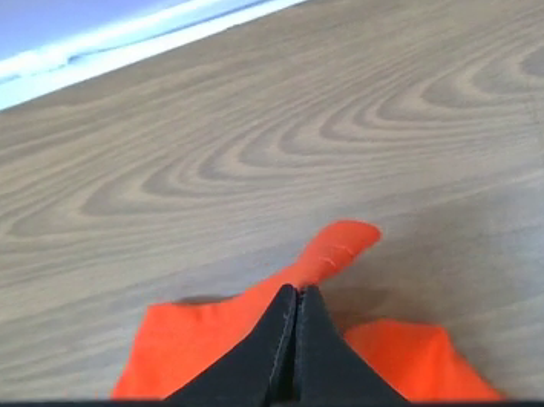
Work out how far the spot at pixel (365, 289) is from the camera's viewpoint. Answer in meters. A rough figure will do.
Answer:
About 0.26 m.
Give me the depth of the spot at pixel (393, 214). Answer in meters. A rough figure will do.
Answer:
About 0.26 m.
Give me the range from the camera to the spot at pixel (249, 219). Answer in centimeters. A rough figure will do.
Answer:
About 28 cm.
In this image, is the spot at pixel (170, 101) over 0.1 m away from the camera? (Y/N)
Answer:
Y.
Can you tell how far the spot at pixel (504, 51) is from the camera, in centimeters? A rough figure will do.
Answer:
About 25 cm.
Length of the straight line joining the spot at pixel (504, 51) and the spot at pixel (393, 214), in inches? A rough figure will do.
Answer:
About 3 in.
